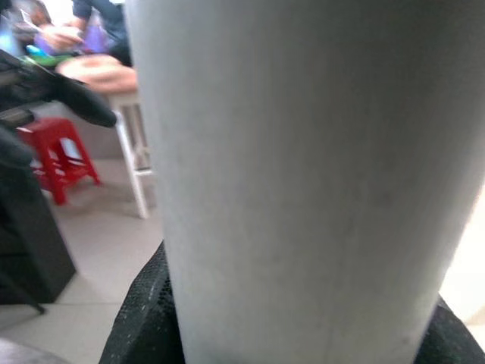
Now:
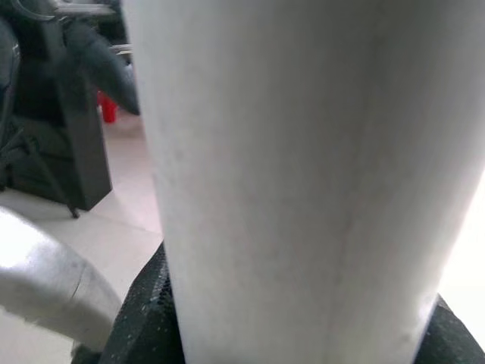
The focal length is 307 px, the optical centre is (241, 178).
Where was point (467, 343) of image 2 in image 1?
on the gripper
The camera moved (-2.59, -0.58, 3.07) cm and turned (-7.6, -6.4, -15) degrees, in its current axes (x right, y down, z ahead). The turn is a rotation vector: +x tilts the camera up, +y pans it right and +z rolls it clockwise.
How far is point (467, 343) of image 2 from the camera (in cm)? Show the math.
Match in image 1: it moves with the camera, so can't triangulate
Depth ≈ 6.0 cm
